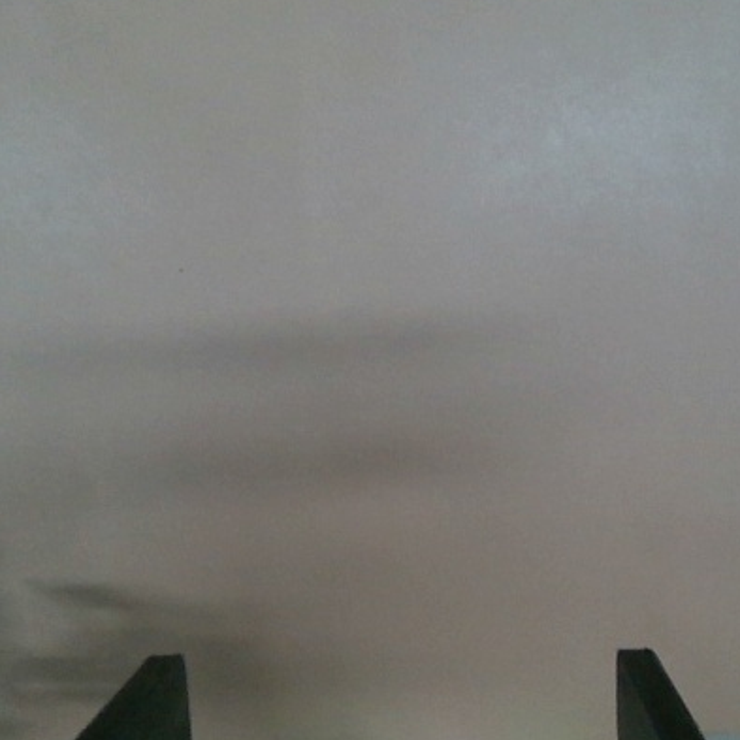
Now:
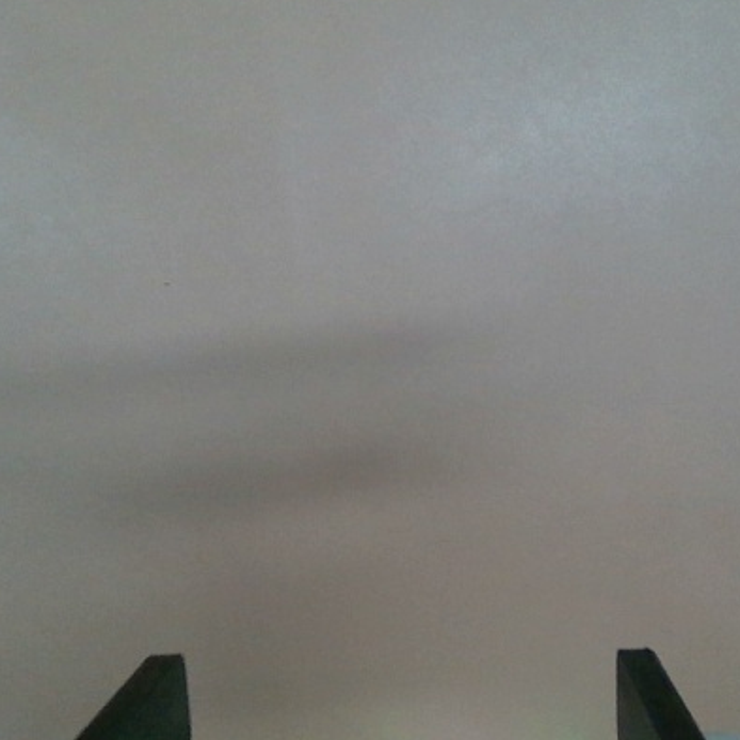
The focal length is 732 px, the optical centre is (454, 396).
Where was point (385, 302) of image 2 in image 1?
[397, 301]
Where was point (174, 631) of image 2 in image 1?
[171, 621]
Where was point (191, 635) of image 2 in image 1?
[187, 625]
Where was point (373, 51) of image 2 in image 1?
[401, 50]
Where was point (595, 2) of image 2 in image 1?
[627, 13]
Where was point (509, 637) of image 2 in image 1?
[501, 645]
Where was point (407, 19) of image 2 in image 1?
[437, 20]
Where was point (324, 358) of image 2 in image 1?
[333, 354]
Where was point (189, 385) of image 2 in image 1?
[197, 372]
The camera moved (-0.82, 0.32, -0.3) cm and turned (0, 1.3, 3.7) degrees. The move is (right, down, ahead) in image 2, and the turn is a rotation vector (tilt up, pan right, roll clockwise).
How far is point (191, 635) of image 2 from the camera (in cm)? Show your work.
In image 1: (187, 625)
Lens distortion: small
Corrected for the turn = (187, 625) rotated by (0, -1.3, -3.7) degrees = (184, 644)
Disparity in y = 644 − 635 = 9 px, too small to triangulate
Depth by eye ≈ 68.2 cm
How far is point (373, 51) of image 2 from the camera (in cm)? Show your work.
In image 1: (401, 50)
Lens distortion: small
Corrected for the turn = (401, 50) rotated by (0, -1.3, -3.7) degrees = (362, 54)
Disparity in x = 362 − 373 = -11 px
Pixels from centre = 362 − 454 = -92 px
Depth = (focal length × move right − pixels from centre × move ahead) / disparity = (732 × (-0.82) − (-92) × (-0.3)) / (-11) = (-600.24 − 27.6) / (-11) = -627.84 / (-11) = 57.1 cm
